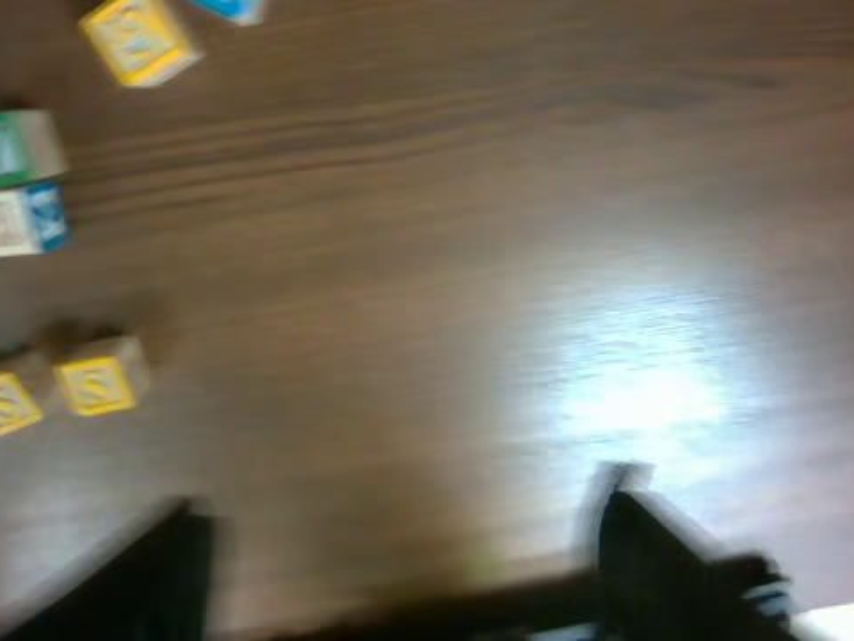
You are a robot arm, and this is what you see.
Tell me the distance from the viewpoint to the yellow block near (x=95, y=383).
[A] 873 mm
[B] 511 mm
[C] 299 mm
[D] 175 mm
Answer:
C
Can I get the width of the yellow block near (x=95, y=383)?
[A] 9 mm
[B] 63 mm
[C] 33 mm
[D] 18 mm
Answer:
C
